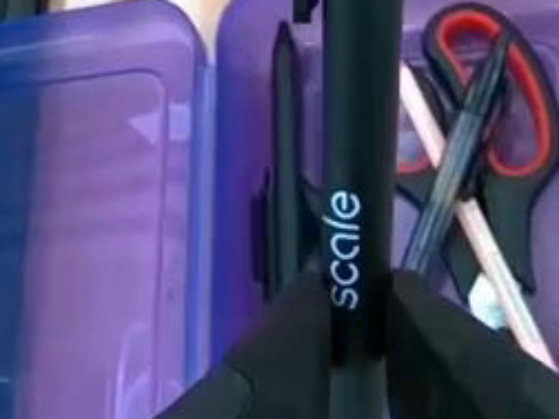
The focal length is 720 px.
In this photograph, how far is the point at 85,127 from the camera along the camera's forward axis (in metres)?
0.293

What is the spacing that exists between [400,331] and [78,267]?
213 millimetres

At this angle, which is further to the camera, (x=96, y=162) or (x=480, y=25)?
(x=96, y=162)

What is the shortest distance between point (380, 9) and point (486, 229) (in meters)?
0.161

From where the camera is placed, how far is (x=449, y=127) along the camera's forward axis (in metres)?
0.243

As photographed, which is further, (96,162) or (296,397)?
(96,162)

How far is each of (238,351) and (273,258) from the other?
0.560 feet

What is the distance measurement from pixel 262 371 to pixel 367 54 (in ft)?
0.124

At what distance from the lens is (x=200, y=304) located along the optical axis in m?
0.230

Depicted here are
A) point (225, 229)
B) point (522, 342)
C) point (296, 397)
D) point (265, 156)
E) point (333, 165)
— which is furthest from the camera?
point (265, 156)

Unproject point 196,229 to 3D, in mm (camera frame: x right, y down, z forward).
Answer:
(-27, 6, 238)

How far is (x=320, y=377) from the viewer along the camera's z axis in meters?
0.078

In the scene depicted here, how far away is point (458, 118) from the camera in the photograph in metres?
0.234

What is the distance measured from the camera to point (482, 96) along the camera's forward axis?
23.4 cm

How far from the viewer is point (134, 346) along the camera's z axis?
0.269 metres

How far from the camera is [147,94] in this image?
28.2cm

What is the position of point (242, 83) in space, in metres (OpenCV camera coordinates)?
(-0.013, -0.046, 0.261)
